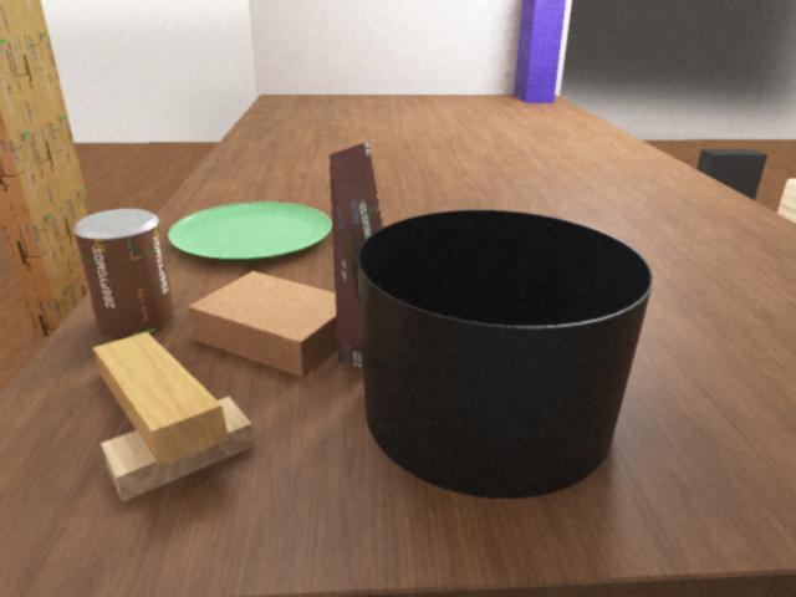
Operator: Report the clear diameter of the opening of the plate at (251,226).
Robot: 0.211 meters
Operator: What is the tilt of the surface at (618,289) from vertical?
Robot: 2°
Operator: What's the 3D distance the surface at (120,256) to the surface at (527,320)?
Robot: 0.377 meters
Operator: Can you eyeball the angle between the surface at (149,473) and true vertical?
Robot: 0°
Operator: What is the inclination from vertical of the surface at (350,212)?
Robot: 11°
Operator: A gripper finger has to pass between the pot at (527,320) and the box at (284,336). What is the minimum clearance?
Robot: 0.057 meters
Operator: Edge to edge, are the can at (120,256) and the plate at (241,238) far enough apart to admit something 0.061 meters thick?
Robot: yes
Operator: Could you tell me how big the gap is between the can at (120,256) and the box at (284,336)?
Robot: 0.038 meters
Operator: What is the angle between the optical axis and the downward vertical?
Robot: 63°
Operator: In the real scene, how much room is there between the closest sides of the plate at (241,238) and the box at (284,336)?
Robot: 0.089 meters
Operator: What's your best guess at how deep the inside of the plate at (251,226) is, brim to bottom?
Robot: 0.011 meters
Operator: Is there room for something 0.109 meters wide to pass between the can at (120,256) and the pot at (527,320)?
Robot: yes
